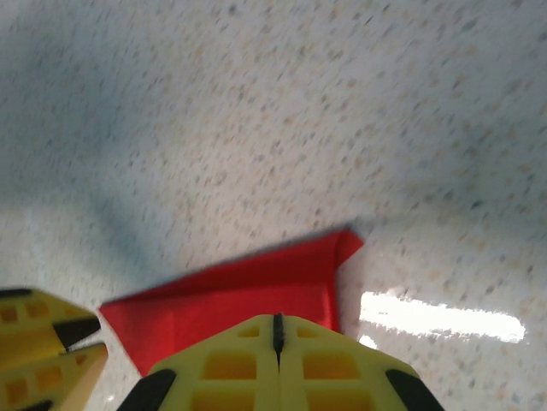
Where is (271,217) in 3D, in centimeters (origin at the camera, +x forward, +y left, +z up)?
(16.1, 0.2, -0.4)

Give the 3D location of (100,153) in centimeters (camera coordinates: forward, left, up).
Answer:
(22.4, 11.8, 3.7)

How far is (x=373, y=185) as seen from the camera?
0.436 feet

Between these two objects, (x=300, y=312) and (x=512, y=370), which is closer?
(x=512, y=370)

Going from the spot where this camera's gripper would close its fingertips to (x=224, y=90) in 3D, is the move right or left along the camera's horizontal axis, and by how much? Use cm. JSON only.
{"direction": "left", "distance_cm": 2.6}

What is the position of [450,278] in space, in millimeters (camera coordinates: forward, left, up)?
(124, -66, -26)

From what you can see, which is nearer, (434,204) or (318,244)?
(434,204)

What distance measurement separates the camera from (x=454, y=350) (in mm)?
128

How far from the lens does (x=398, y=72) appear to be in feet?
0.40

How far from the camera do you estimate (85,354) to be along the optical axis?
16.5 centimetres

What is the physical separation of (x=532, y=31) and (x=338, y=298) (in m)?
0.12

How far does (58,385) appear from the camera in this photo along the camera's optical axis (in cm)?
14.9

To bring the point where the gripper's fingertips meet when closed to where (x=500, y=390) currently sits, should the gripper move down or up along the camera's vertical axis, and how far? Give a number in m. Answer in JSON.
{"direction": "down", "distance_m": 0.032}

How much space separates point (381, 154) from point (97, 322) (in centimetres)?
17.0

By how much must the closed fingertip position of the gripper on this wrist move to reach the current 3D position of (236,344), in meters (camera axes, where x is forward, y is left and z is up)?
(-0.021, 0.010, 0.005)

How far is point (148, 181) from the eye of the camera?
0.20 metres

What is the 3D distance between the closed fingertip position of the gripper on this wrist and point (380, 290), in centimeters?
6.3

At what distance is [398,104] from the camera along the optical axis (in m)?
0.12

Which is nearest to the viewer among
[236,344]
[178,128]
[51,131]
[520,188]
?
[236,344]

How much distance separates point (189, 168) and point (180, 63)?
0.05 meters

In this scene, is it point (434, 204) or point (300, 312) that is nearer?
point (434, 204)

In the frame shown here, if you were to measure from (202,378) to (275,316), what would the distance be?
29mm

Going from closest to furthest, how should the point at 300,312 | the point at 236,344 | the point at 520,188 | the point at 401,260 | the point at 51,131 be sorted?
the point at 236,344, the point at 520,188, the point at 401,260, the point at 300,312, the point at 51,131

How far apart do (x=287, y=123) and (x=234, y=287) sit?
9.0 cm

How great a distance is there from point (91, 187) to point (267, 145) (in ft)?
0.50

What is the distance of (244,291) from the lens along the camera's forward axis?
0.18 m

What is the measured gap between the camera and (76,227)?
0.26 meters
